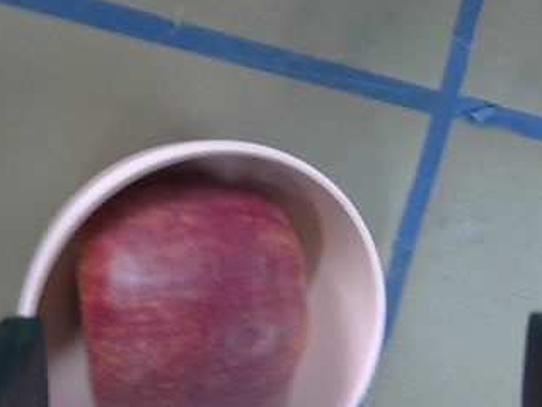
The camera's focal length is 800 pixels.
Has the spot at pixel <106, 138> got more than 140 millimeters of space between it and the camera? Return JSON. -> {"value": true}
Am I right that the spot at pixel <513, 227> is closer to the camera than the spot at pixel <237, 16>, or not? Return JSON. -> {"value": false}
What depth would a depth sensor at the camera report for the spot at pixel <321, 167>? Use millimetres. Return JSON. -> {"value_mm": 312}
How far off is the spot at pixel <24, 370> from whoever took this picture? Use millimetres. Return JSON. -> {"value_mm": 130}
Depth reading at the spot at pixel <532, 239>? Use millimetres. Return JSON. -> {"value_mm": 361}
how far away is the spot at pixel <26, 137> from the camera in this shot
Use millimetres. Return JSON. -> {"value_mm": 266}
How far is the spot at pixel <106, 138> from the spot at pixel <321, 167>? Use millimetres. Return JSON. -> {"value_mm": 85}
Using depth, how far is the spot at pixel <532, 239> from the spot at pixel <24, 370>? Use millimetres. Return JSON. -> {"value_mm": 278}
